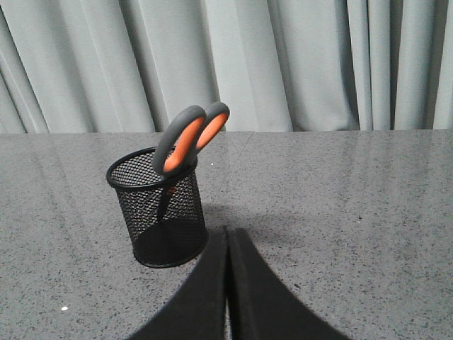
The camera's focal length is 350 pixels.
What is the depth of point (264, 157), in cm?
54.3
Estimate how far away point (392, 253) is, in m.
0.324
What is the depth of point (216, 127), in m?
0.306
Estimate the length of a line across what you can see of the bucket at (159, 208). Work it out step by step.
Real size ≈ 12.6 cm
Edges: (144, 150), (184, 262)
Size in the image = sqrt((184 - 144)^2 + (262 - 150)^2) = 119 px
